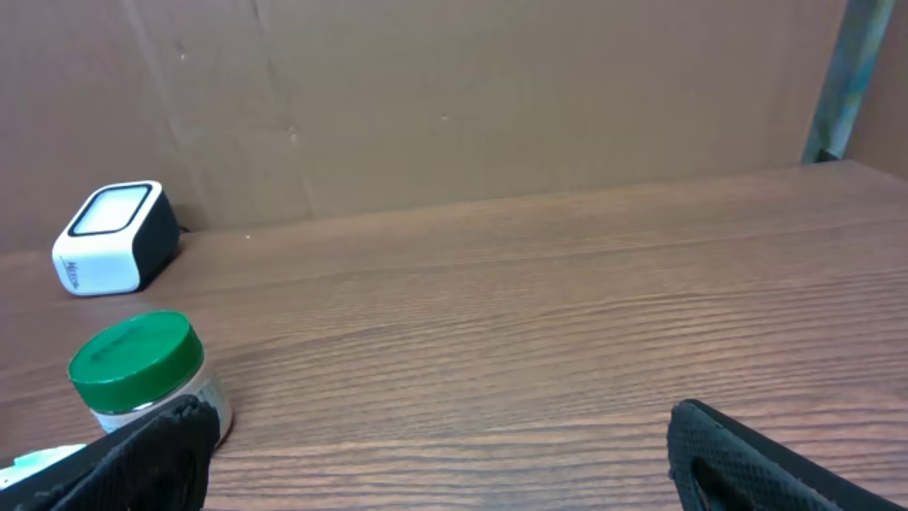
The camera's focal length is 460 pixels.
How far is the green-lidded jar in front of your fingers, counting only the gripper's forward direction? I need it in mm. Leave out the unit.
135
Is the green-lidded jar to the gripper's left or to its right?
left
